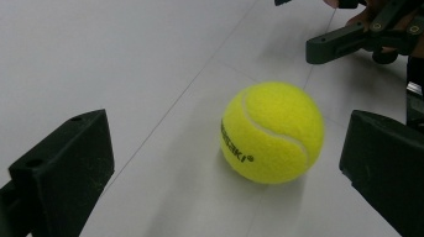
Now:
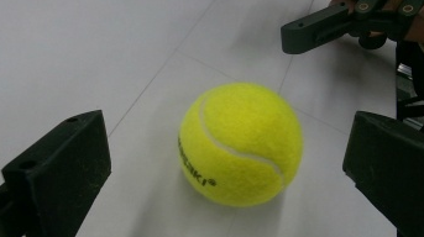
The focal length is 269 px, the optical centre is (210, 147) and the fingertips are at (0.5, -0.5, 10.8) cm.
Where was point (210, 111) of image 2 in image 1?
[251, 101]
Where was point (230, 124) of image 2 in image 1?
[268, 111]
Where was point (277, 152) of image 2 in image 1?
[305, 135]
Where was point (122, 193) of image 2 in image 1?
[169, 171]
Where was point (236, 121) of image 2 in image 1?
[273, 109]
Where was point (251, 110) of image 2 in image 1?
[285, 101]
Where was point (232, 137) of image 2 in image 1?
[269, 121]
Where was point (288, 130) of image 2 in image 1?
[313, 118]
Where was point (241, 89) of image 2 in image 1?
[276, 86]
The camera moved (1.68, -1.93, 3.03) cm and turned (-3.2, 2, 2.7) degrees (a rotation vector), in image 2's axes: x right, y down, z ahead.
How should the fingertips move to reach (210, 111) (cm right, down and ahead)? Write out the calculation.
Same point in image 1: (251, 101)
Lens distortion: small
With the camera's turn undone = (251, 101) rotated by (3.2, -2, -2.7) degrees = (239, 84)
Disparity in x = 239 - 210 = 29 px
Pixels from centre = 239 - 210 = 29 px
Depth = (focal length * move right - pixels from centre * move ahead) / disparity = (269 * 1.68 - 29 * 3.03) / 29 = (451.92 - 87.87) / 29 = 364.05 / 29 = 12.6 cm
Right of the camera = (x - centre x) * depth / focal length = (210 - 210) * 12.6 / 269 = 0.0 cm
Down from the camera = (y - centre y) * depth / focal length = (111 - 147) * 12.6 / 269 = -1.7 cm
Offset = (right, down, depth) - fingertips = (0.0, -1.7, 12.6) - (0.5, -0.5, 10.8) = (-0.5, -1.2, 1.8) cm
Between the fingers? no
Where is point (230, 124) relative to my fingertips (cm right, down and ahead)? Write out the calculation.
Same point in image 1: (268, 111)
Lens distortion: small
With the camera's turn undone = (268, 111) rotated by (3.2, -2, -2.7) degrees = (257, 93)
Disparity in y = 93 - 124 = -31 px
Pixels from centre = 93 - 147 = -54 px
Depth = (focal length * move down - pixels from centre * move ahead) / disparity = (269 * (-1.93) - (-54) * 3.03) / (-31) = (-519.17 - (-163.62)) / (-31) = -355.55 / (-31) = 11.5 cm
Right of the camera = (x - centre x) * depth / focal length = (230 - 210) * 11.5 / 269 = 0.9 cm
Down from the camera = (y - centre y) * depth / focal length = (124 - 147) * 11.5 / 269 = -1.0 cm
Offset = (right, down, depth) - fingertips = (0.9, -1.0, 11.5) - (0.5, -0.5, 10.8) = (0.4, -0.5, 0.7) cm
Between the fingers? maybe
